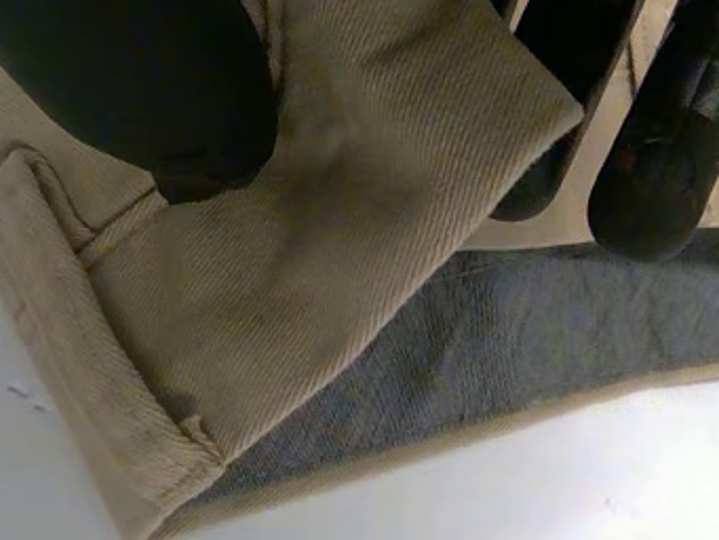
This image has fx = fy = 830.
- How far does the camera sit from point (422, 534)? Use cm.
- In this image, the depth of point (422, 534) is roughly 17.0 centimetres.
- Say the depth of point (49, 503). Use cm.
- Point (49, 503) lies at roughly 14.7 centimetres from the camera.
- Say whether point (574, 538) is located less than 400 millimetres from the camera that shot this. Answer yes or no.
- Yes.
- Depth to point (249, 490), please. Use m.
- Along the camera's viewing axis, point (249, 490) is 0.159 metres out.
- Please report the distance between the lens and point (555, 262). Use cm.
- Seen from the camera, point (555, 262) lies at a depth of 20.2 centimetres.
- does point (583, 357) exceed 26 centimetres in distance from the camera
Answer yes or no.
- No.
